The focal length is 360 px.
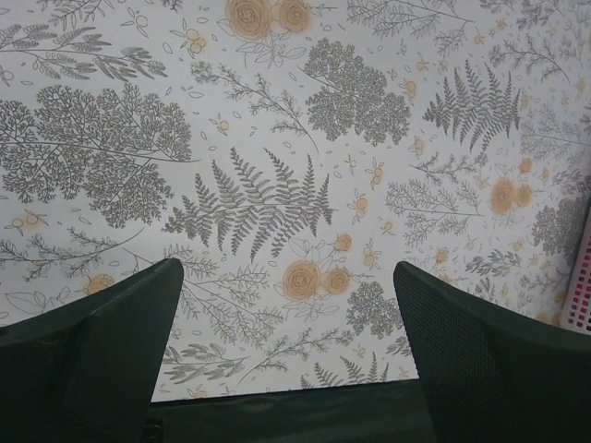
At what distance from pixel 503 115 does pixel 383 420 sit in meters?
0.39

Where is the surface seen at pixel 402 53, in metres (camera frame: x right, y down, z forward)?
(0.114, -0.172, 0.361)

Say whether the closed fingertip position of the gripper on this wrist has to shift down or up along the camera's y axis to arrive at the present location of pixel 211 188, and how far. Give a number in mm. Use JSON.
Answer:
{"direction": "up", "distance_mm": 48}

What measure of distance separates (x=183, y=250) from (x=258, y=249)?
66mm

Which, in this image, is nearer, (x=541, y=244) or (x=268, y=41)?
(x=268, y=41)

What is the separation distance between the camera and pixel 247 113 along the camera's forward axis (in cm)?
30.6

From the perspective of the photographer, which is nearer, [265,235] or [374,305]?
[265,235]

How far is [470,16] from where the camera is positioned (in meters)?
0.39

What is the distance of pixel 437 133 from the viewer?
0.39 m

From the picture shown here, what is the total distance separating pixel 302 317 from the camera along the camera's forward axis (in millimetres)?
357

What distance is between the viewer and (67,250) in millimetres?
266

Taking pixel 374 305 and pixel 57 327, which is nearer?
pixel 57 327

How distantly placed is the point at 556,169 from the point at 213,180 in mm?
470

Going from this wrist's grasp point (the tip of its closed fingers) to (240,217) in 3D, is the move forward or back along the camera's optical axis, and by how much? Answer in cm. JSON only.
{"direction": "forward", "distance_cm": 16.7}

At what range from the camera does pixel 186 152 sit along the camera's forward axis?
11.45 inches

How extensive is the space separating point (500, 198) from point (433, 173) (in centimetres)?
12.1

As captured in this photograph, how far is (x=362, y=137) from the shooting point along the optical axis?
356mm

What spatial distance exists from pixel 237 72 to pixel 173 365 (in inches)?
10.03

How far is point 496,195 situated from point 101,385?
0.48 metres

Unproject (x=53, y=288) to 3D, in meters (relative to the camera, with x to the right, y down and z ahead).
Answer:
(-0.174, 0.047, 0.265)

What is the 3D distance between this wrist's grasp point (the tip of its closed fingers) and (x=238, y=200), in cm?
17.4

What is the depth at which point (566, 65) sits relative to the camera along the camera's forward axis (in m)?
0.47

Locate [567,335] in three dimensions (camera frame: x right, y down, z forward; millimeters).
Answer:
(58, 23, 75)

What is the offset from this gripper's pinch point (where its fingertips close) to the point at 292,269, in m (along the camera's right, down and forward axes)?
(0.005, 0.024, 0.195)

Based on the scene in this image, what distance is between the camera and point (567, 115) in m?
0.48

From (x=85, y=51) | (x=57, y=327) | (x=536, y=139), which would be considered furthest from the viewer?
(x=536, y=139)

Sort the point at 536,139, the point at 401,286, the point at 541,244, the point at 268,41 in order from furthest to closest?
the point at 541,244 > the point at 536,139 > the point at 268,41 > the point at 401,286
